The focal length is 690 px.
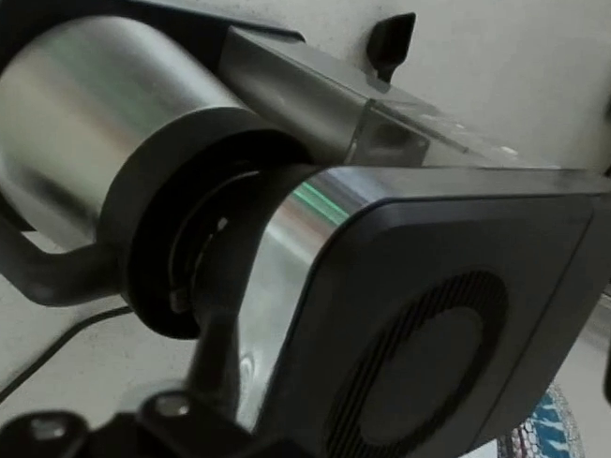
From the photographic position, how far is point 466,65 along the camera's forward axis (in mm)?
795

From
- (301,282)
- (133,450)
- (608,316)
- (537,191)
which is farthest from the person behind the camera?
(608,316)

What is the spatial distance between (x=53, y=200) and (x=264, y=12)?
0.268 meters

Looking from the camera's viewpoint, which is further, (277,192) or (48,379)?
(48,379)

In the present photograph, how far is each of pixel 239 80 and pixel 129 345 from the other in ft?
0.949

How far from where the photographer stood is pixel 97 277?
33.1 centimetres

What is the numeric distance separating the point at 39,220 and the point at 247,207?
158 millimetres

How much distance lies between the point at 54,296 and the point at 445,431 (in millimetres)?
208

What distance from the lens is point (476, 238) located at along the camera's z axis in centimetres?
27.6

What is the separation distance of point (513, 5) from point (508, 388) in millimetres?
550

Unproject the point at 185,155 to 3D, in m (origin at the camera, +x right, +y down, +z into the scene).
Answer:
(-0.058, -0.035, 0.331)

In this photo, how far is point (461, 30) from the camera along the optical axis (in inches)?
29.81

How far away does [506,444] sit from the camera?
844mm

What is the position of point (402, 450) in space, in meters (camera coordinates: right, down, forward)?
(0.047, 0.108, 0.331)

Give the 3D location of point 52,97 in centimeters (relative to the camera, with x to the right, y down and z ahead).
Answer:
(-14.4, -7.5, 39.2)

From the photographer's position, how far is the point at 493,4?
2.526 ft

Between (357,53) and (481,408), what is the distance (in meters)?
0.396

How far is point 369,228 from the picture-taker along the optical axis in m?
0.233

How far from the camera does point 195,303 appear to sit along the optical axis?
13.12 inches

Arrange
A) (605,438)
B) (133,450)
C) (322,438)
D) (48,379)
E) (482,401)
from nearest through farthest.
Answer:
(133,450), (322,438), (482,401), (48,379), (605,438)

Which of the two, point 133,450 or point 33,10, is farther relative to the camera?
point 33,10

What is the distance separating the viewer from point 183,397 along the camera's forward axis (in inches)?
4.53

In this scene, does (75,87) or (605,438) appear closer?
(75,87)
